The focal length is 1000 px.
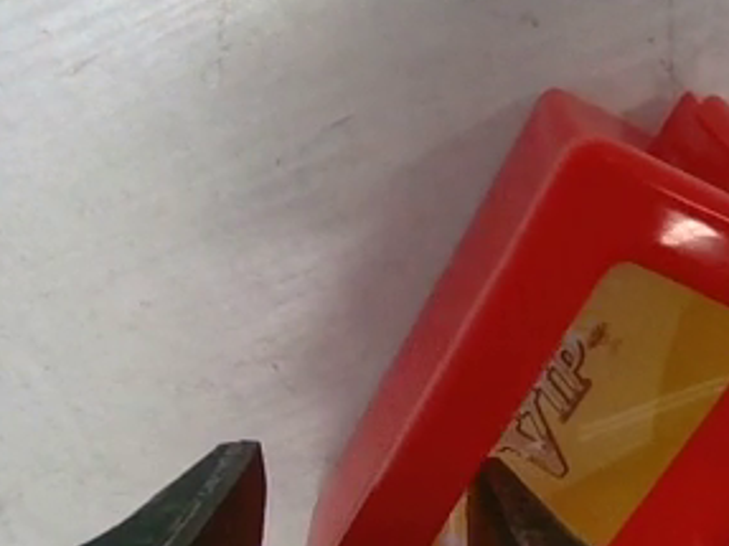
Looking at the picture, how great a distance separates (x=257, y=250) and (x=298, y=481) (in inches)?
2.07

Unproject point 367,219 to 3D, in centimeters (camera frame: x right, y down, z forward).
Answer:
(0.1, -0.9, 18.6)

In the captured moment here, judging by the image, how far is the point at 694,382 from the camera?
0.610 ft

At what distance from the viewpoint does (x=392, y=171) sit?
0.596ft

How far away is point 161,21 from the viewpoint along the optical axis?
0.174 meters

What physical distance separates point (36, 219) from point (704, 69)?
12.3 cm

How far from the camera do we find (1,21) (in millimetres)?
176

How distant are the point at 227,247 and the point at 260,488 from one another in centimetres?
5.5

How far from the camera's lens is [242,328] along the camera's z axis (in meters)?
0.196

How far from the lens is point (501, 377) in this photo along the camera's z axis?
11.0 centimetres

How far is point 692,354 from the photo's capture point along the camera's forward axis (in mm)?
183

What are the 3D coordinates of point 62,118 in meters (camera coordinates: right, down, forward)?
(-0.054, -0.027, 0.182)

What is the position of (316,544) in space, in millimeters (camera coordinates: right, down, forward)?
(-10, 56, 202)

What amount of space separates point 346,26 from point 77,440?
0.336 feet

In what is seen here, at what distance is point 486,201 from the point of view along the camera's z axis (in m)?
0.177

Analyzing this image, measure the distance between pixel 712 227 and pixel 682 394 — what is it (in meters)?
0.095

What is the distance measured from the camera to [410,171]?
182mm
